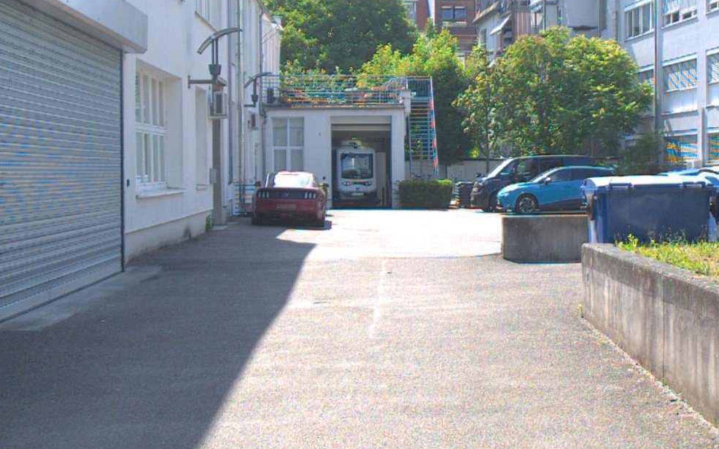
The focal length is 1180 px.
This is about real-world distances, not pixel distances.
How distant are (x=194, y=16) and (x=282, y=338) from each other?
1557cm

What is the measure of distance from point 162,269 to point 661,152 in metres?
38.9

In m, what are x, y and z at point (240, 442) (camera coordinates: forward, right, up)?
(7.05, -0.70, -1.22)

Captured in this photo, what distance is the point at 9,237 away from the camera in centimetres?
1246

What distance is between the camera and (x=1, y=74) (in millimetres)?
12174

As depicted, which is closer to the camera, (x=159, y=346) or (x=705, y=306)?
(x=705, y=306)

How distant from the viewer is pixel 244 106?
41392 millimetres

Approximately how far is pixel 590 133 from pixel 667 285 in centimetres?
4378

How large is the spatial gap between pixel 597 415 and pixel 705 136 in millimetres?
42920

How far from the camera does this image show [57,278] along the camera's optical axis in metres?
14.4

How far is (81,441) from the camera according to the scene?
7166 millimetres

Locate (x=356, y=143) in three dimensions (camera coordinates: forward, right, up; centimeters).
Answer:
(5021, -14, 328)

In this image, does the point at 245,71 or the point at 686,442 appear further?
the point at 245,71

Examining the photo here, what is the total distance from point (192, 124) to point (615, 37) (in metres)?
38.3

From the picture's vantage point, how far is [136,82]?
749 inches

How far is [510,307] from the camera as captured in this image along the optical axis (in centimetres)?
1273

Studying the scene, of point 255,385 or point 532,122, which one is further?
point 532,122

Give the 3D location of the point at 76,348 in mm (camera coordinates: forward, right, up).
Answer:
(10693, -2503, -1051)

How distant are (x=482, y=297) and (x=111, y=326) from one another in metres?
4.45

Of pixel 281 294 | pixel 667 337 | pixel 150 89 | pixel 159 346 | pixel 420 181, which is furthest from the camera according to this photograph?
pixel 420 181

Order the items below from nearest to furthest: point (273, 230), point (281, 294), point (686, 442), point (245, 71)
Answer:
point (686, 442), point (281, 294), point (273, 230), point (245, 71)

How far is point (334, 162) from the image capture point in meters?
48.2

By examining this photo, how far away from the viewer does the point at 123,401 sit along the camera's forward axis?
8282 mm
